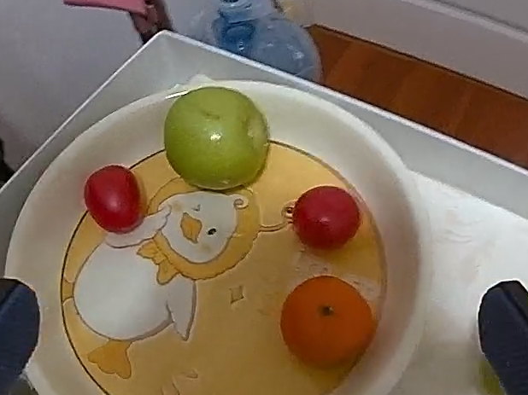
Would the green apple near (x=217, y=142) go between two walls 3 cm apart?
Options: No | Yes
No
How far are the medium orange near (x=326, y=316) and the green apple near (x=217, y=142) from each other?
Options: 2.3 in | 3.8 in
3.8 in
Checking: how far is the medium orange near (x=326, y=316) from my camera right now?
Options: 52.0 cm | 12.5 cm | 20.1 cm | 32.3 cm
20.1 cm
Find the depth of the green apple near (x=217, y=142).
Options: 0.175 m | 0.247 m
0.247 m
